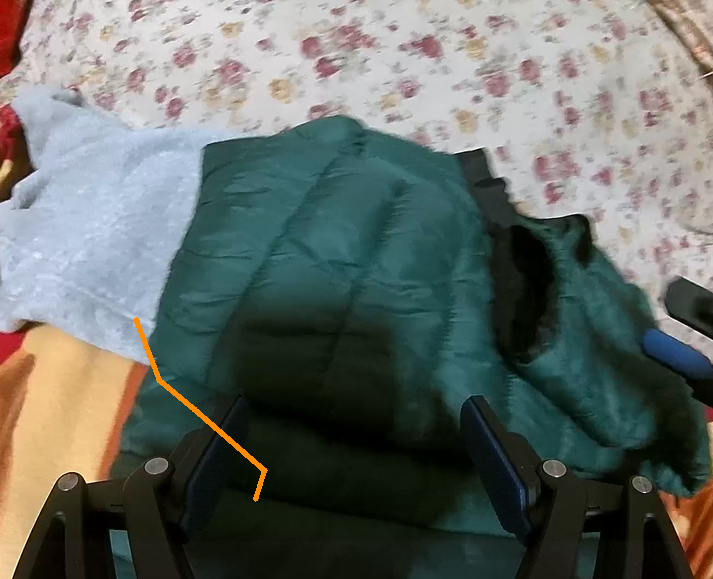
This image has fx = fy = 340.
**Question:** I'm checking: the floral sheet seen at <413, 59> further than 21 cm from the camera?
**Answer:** yes

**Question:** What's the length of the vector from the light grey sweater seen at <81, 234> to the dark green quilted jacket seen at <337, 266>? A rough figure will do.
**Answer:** 16 cm

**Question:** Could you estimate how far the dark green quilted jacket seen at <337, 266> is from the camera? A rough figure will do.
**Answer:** 17 cm

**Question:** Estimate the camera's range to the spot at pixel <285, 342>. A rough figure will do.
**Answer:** 14 cm

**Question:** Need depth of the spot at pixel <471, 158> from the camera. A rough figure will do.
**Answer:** 25 cm

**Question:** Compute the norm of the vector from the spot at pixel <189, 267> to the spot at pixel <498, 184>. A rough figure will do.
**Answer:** 23 cm

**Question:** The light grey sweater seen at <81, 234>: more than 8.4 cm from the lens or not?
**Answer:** yes

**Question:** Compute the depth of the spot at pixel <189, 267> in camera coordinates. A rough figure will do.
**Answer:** 15 cm

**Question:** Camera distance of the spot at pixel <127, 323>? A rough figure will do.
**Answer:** 16 cm

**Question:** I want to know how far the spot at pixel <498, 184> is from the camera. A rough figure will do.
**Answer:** 25 cm

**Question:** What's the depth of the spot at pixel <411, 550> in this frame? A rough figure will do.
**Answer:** 11 cm

